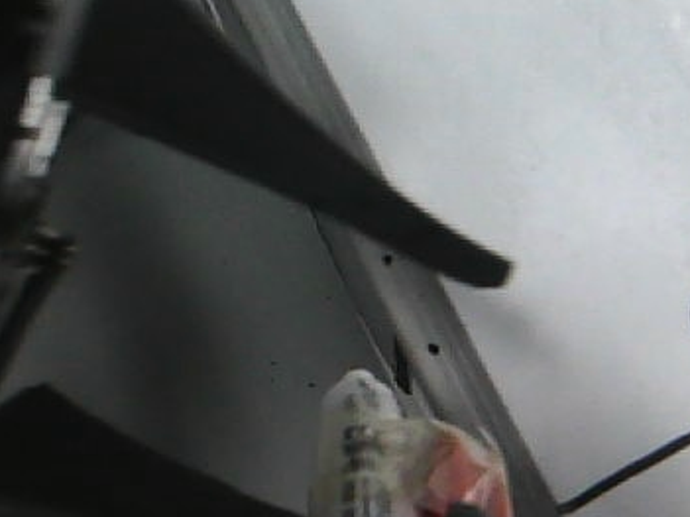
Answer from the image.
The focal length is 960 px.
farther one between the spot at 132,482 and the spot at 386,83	The spot at 386,83.
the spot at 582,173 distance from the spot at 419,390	7 centimeters.
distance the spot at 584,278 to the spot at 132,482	13 centimeters.
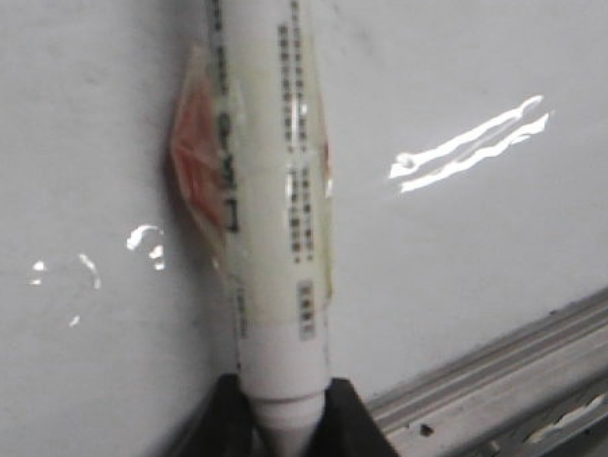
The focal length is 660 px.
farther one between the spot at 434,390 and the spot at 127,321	The spot at 434,390.
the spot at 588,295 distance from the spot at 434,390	5 centimeters.
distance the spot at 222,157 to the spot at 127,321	4 centimeters.
